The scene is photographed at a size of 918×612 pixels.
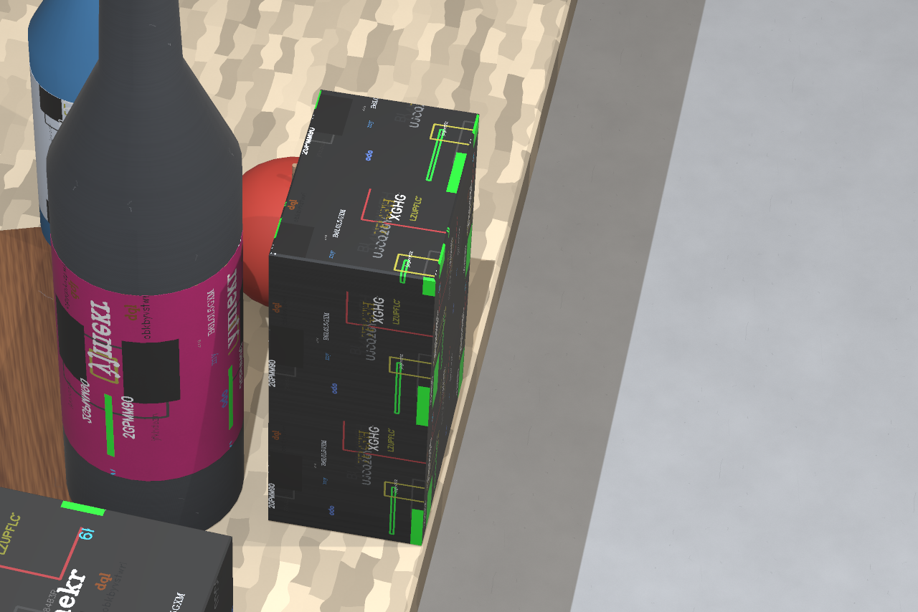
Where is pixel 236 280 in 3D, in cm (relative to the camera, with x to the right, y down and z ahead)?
(-8.9, -1.0, 134.5)

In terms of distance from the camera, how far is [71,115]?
1295mm

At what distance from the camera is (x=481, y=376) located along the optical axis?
8.806ft

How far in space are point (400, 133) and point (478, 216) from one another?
204 mm

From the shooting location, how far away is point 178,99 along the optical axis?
1.27 meters

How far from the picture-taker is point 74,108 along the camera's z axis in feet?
4.24

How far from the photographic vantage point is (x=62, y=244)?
1.32 metres

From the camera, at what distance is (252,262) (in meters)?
1.48

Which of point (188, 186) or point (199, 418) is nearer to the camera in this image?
point (188, 186)

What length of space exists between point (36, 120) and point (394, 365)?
0.781ft

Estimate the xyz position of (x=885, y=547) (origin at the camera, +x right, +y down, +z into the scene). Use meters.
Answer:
(0.325, 0.185, 2.579)

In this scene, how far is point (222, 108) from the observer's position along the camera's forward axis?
5.282 feet

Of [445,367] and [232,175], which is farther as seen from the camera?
[445,367]

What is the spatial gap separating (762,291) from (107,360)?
1471 mm

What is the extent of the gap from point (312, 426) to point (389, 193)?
10.8 cm

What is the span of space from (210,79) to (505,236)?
0.17 metres

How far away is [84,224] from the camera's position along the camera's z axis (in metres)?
1.29

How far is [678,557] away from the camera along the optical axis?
2563 mm

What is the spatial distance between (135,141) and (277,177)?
0.715ft

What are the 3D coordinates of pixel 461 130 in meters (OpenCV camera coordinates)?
(0.001, -0.071, 1.371)
